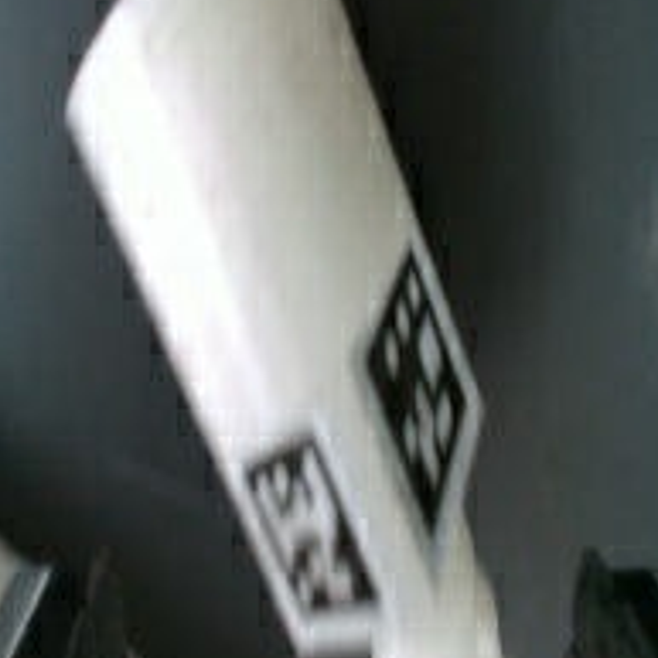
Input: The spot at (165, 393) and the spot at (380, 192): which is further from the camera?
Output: spot at (165, 393)
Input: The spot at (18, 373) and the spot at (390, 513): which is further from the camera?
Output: spot at (18, 373)
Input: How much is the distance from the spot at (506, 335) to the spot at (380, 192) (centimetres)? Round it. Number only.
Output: 5
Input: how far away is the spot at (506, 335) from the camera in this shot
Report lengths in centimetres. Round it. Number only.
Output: 12
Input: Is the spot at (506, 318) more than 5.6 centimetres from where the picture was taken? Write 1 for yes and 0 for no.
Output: 1
